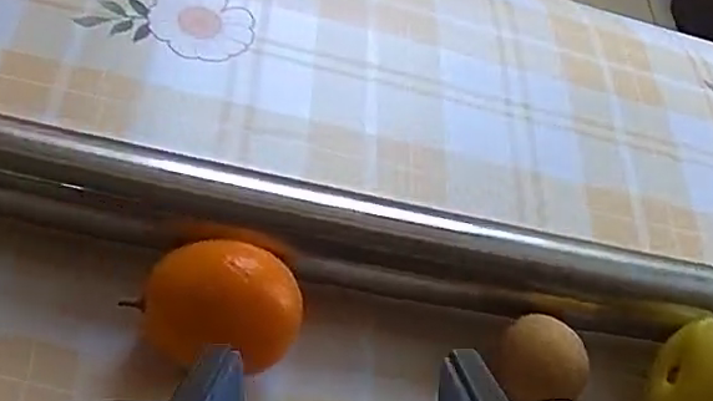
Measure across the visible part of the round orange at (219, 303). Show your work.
Actual size ≈ 4.1 cm
Edges: (142, 296), (304, 312)
Size in the image = √((304 - 142)² + (312 - 296)²) = 163 px
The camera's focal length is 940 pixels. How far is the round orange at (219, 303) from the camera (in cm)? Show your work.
Depth = focal length · actual size / size in the image = 940 · 4.1 / 163 = 23.6 cm
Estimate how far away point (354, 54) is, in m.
0.345
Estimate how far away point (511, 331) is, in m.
0.258
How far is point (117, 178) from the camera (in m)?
0.246
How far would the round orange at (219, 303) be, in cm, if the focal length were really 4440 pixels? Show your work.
Depth = focal length · actual size / size in the image = 4440 · 4.1 / 163 = 111.7 cm
